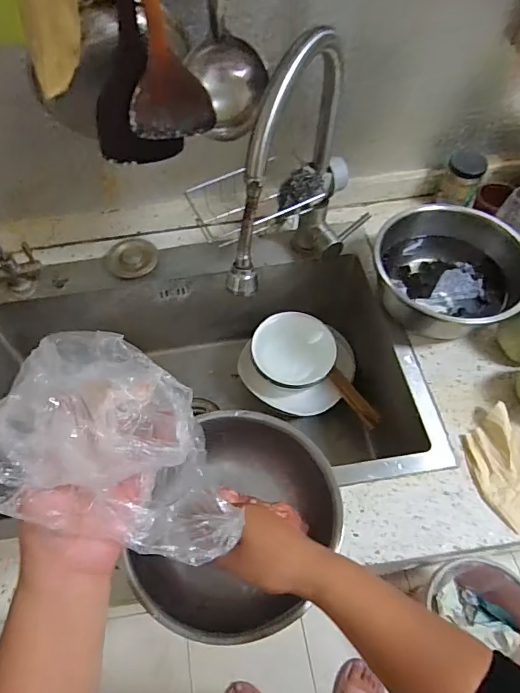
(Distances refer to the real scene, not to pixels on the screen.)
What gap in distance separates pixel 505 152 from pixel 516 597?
88.9 cm

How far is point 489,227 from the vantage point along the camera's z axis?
0.71 metres

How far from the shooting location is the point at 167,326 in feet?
2.89

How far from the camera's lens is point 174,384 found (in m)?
0.32

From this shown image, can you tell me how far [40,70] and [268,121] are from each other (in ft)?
0.71

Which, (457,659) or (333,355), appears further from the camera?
(333,355)

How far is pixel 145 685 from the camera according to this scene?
1059 mm

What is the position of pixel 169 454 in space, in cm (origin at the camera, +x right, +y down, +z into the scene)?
(-5.5, 6.6, 27.3)

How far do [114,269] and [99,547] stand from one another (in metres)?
0.55

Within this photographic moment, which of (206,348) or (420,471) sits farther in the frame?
(206,348)

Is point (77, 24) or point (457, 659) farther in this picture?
point (77, 24)

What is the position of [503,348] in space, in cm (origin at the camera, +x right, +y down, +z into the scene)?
(34.2, 0.5, 68.1)

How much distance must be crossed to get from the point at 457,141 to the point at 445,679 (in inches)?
31.30

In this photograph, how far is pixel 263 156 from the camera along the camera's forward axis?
0.48 meters

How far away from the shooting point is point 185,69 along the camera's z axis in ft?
1.59

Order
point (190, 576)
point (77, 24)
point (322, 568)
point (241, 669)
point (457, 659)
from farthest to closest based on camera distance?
point (241, 669) → point (190, 576) → point (77, 24) → point (322, 568) → point (457, 659)

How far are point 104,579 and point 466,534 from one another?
0.45m

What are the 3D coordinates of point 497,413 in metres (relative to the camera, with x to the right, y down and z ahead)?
(0.309, 0.089, 0.622)

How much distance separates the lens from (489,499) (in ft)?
1.89

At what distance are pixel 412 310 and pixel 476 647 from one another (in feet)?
1.51

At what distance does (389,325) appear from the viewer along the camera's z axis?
730 millimetres

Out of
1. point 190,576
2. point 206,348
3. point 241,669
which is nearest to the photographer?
point 190,576

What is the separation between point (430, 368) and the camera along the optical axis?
2.229 ft
